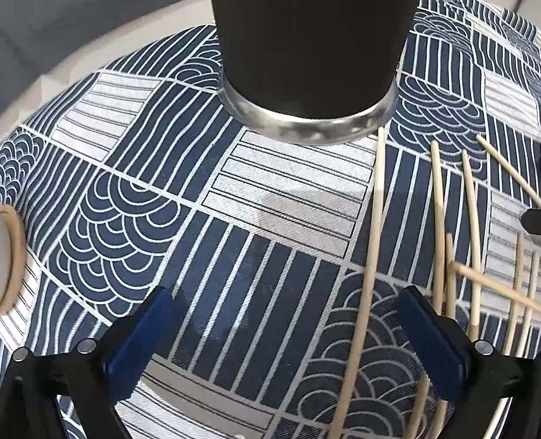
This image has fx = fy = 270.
What's the distance to the surface at (x=277, y=57) from the camera position?
About 10.4 cm.
Compute the norm of the vector from the surface at (x=344, y=88) to the surface at (x=386, y=42).
Estimated: 3.1 cm.
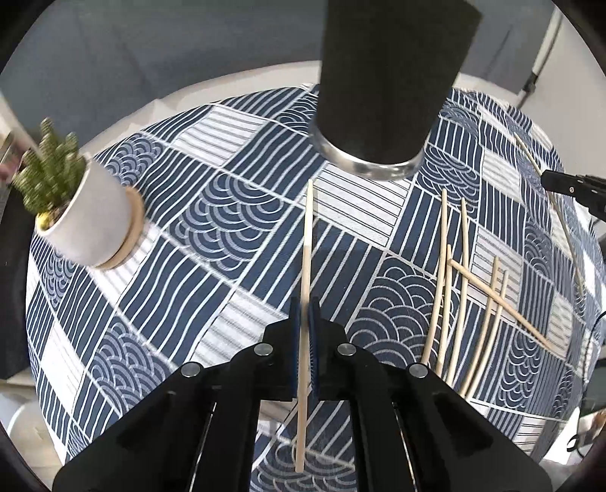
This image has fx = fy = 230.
What's the distance to the surface at (x=411, y=66) from the camera position?
About 9.5 cm.
Compute the norm of the vector from the surface at (x=182, y=346) to the surface at (x=355, y=146).
Estimated: 19.5 cm.
